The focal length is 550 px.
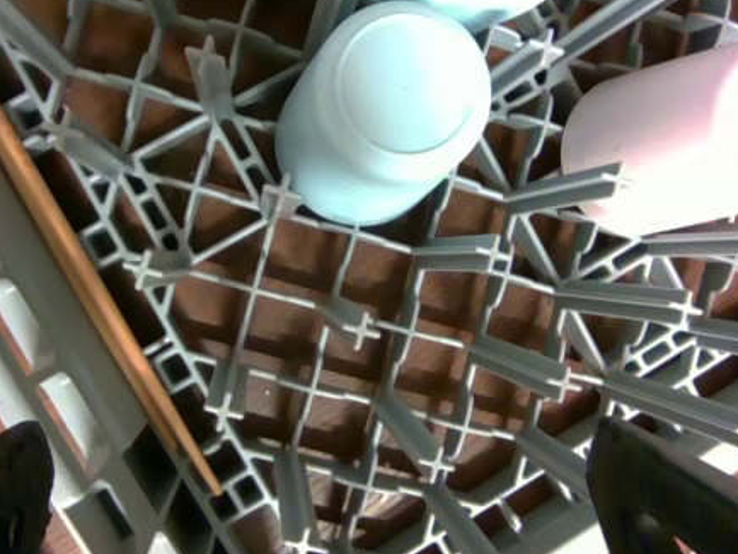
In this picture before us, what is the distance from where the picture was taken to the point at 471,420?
0.969 feet

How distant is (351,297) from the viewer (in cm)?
28.0

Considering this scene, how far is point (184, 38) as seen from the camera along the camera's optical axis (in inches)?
9.85

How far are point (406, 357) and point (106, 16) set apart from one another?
0.727ft

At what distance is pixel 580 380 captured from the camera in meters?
0.299

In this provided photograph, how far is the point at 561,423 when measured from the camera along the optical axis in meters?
0.307

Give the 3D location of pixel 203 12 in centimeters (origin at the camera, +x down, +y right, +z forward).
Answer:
(-12.7, -7.9, 25.5)

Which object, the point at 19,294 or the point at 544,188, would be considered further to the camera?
the point at 544,188

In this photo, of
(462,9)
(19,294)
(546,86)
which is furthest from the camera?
(546,86)

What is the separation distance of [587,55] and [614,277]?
0.368ft

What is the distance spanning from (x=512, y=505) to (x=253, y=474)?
142 mm

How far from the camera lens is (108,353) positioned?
0.768 feet

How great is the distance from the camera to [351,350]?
0.282 meters

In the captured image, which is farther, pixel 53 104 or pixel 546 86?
pixel 546 86

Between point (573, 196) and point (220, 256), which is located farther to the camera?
point (220, 256)

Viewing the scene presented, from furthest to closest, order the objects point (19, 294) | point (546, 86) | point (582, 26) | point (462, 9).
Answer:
point (546, 86), point (582, 26), point (462, 9), point (19, 294)

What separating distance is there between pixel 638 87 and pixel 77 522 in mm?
263

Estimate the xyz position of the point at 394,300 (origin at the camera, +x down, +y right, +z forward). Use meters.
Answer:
(0.012, 0.012, 0.284)

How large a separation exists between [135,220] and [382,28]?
0.150 metres

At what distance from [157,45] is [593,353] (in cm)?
26.0

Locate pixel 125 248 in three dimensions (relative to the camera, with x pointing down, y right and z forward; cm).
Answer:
(-1.3, -11.2, 24.4)

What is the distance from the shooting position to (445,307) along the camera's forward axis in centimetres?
29.0

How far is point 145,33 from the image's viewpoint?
25.1cm
